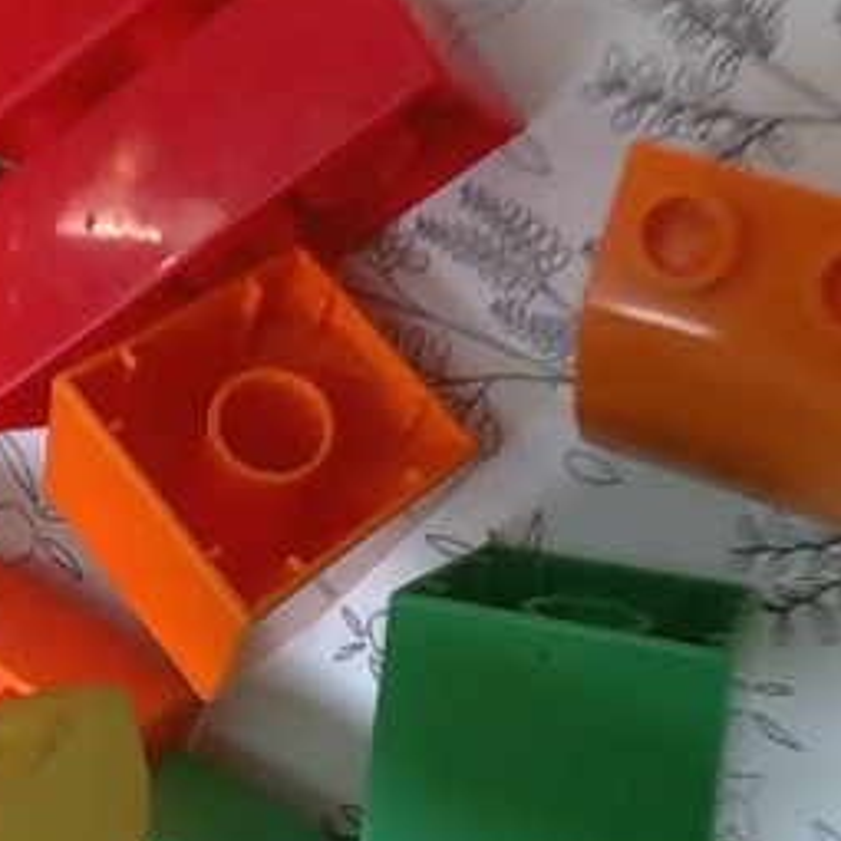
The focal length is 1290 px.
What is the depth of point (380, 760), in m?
0.116
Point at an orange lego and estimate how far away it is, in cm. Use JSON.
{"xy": [763, 314], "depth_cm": 11.3}
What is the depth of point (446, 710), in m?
0.115
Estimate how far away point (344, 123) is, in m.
0.122
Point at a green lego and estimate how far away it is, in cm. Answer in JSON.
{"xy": [555, 687], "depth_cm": 11.3}
